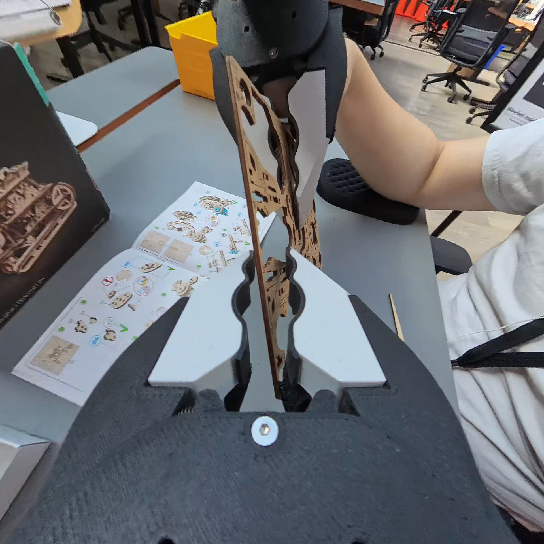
So how far away from us is the surface at (223, 25) in this picture in centimeters? Answer: 14.9 cm
I'm trying to figure out if the surface at (231, 157) or the surface at (271, 38) is closer to the camera. Which? Answer: the surface at (271, 38)
does the camera sit more than 20 cm from the surface at (498, 362) Answer: yes
